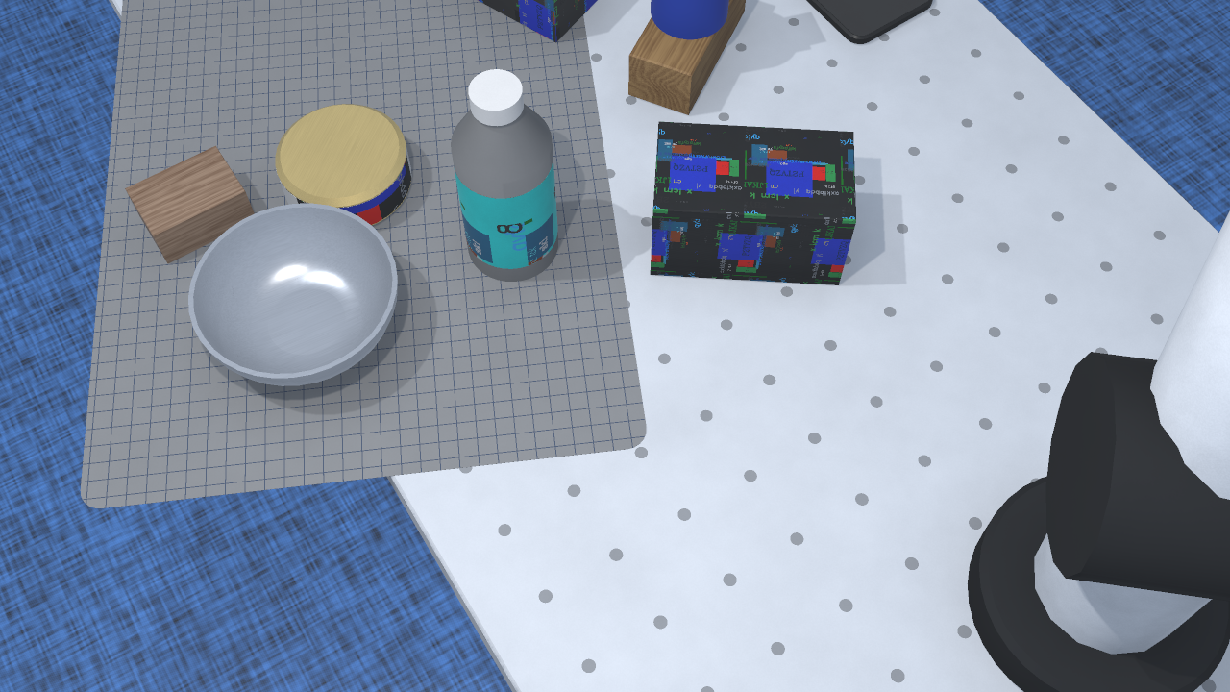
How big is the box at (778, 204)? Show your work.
Real size ≈ 12.1 cm
Edges: (653, 198), (856, 209)
Size in pixels = √((856 − 653)² + (209 − 198)²) = 203 px
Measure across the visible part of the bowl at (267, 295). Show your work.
Real size ≈ 12.3 cm
Edges: (188, 295), (396, 295)
Size in pixels = 396 − 188 = 208 px
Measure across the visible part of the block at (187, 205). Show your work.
Real size ≈ 6.4 cm
Edges: (146, 226), (238, 180)
Size in pixels = √((238 − 146)² + (226 − 180)²) = 103 px
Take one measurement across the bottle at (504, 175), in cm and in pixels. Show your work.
Real size ≈ 5.8 cm
Edges: (456, 183), (554, 167)
Size in pixels = √((554 − 456)² + (183 − 167)²) = 99 px
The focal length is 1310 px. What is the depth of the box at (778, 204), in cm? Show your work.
Distance = focal length × real size / size in pixels = 1310 × 12.1 / 203 = 78.1 cm
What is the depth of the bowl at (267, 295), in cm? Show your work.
Distance = focal length × real size / size in pixels = 1310 × 12.3 / 208 = 77.5 cm
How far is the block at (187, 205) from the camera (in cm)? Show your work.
Distance = focal length × real size / size in pixels = 1310 × 6.4 / 103 = 81.4 cm
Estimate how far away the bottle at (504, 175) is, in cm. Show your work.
Distance = focal length × real size / size in pixels = 1310 × 5.8 / 99 = 76.7 cm
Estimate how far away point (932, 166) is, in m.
0.886
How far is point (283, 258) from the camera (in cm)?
83.2
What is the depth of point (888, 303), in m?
0.832
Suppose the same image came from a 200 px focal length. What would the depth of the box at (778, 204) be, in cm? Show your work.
Distance = focal length × real size / size in pixels = 200 × 12.1 / 203 = 11.9 cm
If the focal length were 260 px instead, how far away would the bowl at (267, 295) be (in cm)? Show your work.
Distance = focal length × real size / size in pixels = 260 × 12.3 / 208 = 15.4 cm
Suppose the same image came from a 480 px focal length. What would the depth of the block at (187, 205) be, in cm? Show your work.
Distance = focal length × real size / size in pixels = 480 × 6.4 / 103 = 29.8 cm
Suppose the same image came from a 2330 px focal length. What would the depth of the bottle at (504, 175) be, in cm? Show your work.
Distance = focal length × real size / size in pixels = 2330 × 5.8 / 99 = 136.5 cm
